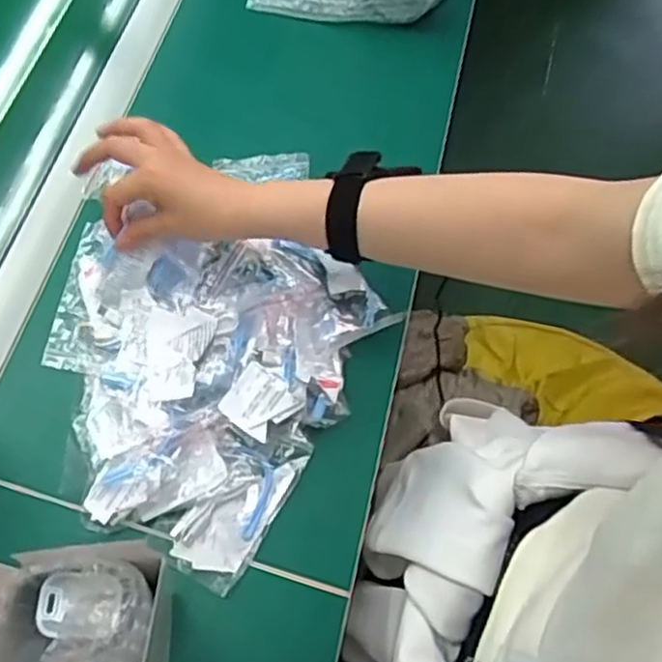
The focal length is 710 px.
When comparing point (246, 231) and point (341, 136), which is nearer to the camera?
point (246, 231)

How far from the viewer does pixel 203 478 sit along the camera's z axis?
20.34 inches

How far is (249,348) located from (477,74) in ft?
4.77

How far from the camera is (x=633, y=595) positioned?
0.914ft

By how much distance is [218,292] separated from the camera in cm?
55.9

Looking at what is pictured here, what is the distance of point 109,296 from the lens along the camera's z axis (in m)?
0.53

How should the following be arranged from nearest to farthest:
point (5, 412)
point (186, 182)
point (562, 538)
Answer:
point (562, 538) → point (186, 182) → point (5, 412)

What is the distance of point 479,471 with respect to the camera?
488mm

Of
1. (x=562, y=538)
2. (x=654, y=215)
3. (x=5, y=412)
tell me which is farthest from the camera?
(x=5, y=412)

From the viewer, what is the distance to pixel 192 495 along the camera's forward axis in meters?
0.51

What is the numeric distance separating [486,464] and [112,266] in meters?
0.30

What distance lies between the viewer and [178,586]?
0.51 m

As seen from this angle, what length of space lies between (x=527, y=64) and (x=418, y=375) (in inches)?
41.55

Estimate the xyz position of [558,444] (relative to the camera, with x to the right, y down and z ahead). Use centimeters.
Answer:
(13.7, 6.8, 46.6)

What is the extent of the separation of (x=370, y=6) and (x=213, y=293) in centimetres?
36.3

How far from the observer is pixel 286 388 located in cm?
53.0

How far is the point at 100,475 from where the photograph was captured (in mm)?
492

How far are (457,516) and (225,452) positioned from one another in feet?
0.56

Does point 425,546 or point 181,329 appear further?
point 181,329

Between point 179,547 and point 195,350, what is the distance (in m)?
0.14

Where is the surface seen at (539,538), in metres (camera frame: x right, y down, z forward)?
(0.119, 0.120, 0.445)

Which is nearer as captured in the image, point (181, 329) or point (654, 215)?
point (654, 215)

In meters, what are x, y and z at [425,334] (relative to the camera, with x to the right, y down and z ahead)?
(0.139, 0.002, 1.129)
